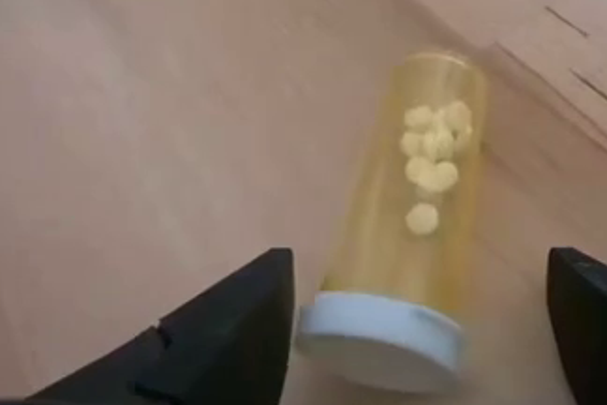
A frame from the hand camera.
* **fingertip distance (the small yellow vial):** 2.7 centimeters
